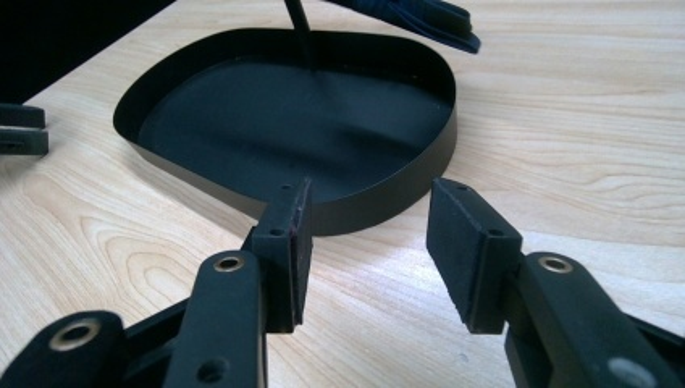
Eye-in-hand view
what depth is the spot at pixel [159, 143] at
29.7 centimetres, roughly.
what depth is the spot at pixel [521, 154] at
19.2 centimetres, roughly.
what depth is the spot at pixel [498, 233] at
7.3 centimetres, roughly.
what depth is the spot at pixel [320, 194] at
21.0 centimetres, roughly.
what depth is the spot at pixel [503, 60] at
24.7 centimetres, roughly.
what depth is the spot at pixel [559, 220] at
16.2 centimetres, roughly.
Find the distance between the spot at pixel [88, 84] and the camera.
It's 44.1 centimetres away.
